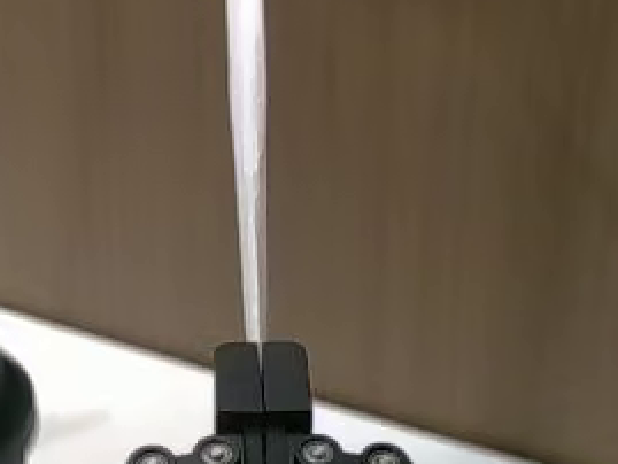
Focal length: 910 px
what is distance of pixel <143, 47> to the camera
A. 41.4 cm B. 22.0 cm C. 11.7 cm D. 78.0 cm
A
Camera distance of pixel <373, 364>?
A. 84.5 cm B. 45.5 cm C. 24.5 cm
B
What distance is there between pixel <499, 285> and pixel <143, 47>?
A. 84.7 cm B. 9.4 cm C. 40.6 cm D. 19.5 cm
D
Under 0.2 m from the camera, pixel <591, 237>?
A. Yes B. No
B
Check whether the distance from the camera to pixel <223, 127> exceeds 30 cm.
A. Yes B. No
A
